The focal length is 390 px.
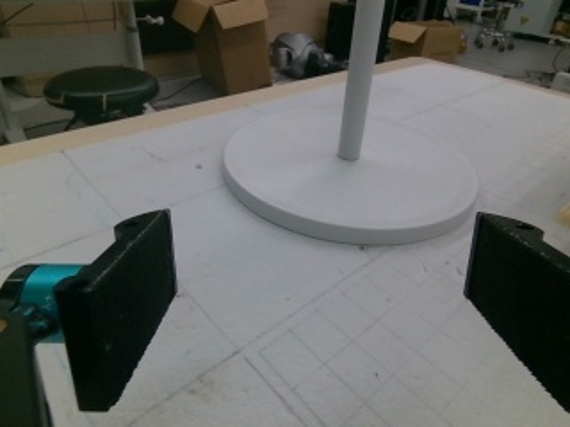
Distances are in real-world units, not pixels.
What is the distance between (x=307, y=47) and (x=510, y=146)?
2285 millimetres

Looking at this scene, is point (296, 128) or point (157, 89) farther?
point (157, 89)

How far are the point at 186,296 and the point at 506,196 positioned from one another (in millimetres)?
256

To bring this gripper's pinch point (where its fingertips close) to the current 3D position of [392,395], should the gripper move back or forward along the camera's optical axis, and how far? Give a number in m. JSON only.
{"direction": "forward", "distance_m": 0.045}

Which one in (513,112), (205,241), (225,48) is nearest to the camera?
(205,241)

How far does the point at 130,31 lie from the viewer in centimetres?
168.8

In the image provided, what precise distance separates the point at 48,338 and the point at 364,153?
0.289 meters

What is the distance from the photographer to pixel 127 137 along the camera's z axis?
1.163 feet

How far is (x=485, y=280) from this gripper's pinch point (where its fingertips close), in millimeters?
45

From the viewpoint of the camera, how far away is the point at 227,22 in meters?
1.901

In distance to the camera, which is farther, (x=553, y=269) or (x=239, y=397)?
(x=239, y=397)

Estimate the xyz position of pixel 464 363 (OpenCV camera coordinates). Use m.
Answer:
(0.080, 0.068, 0.173)

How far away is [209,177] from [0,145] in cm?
169.2

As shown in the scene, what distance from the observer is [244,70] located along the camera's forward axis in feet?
7.071

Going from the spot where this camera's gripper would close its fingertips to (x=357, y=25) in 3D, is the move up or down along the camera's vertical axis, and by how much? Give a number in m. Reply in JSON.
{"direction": "up", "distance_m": 0.137}

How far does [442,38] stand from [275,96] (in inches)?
107.47

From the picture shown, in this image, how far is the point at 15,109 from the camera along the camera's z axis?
1923 mm

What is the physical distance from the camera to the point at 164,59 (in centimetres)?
246.8

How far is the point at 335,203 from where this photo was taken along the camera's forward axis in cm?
25.8

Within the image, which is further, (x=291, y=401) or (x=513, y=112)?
(x=513, y=112)

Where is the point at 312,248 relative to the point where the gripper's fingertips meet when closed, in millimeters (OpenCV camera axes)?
(7, 15, 123)

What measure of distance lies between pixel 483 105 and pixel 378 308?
419 millimetres

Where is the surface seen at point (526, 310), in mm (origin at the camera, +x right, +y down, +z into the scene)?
(51, 21, 81)

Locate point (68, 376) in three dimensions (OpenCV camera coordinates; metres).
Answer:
(-0.086, 0.065, 0.152)

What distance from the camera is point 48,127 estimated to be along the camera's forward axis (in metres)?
1.786

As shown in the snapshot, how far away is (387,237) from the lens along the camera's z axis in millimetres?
241

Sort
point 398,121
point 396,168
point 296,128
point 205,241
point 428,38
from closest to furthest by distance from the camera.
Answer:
point 205,241
point 396,168
point 296,128
point 398,121
point 428,38
